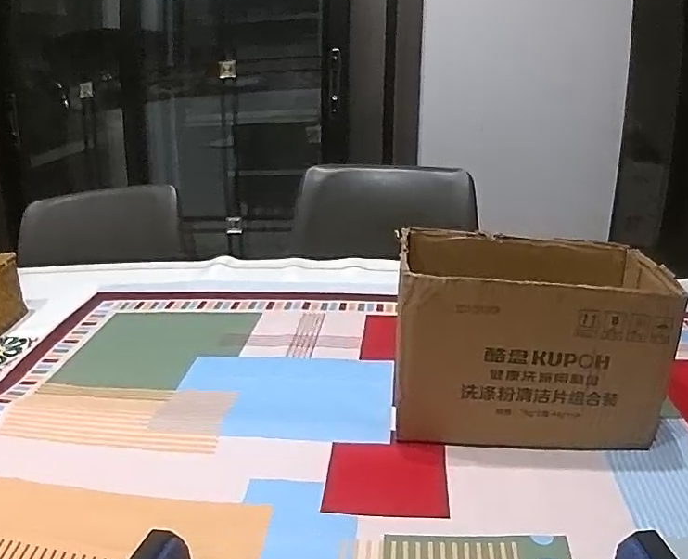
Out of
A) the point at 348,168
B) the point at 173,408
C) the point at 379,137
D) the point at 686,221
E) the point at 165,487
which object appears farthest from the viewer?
the point at 686,221

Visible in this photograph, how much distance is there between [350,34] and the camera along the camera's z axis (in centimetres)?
159.1

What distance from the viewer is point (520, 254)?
544mm

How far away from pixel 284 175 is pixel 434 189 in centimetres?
74.2

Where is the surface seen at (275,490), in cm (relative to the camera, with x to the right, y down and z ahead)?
(-5.5, 16.1, 41.8)

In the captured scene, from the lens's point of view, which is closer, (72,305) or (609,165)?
(72,305)

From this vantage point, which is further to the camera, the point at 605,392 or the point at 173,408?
the point at 173,408

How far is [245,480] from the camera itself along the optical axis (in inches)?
16.93

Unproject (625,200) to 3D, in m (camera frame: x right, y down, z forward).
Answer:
(1.826, -0.583, 3.427)

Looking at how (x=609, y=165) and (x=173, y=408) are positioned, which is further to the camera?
(x=609, y=165)

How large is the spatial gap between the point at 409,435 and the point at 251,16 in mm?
1530

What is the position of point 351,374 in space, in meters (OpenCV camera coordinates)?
(0.008, 0.099, 0.590)

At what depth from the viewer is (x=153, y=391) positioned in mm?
563

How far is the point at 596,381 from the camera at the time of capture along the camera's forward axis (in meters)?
0.422

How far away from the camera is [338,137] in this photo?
1.699 meters

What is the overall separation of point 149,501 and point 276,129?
58.21 inches

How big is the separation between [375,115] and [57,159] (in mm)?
1149

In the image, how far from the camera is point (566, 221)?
1609 millimetres

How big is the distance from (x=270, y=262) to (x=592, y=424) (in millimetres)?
621

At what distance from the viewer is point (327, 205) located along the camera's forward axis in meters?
1.193

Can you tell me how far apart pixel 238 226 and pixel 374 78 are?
64.8 cm

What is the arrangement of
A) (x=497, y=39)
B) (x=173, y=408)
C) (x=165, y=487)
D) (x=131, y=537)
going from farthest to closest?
1. (x=497, y=39)
2. (x=173, y=408)
3. (x=165, y=487)
4. (x=131, y=537)

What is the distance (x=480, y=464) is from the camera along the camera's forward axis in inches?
17.38
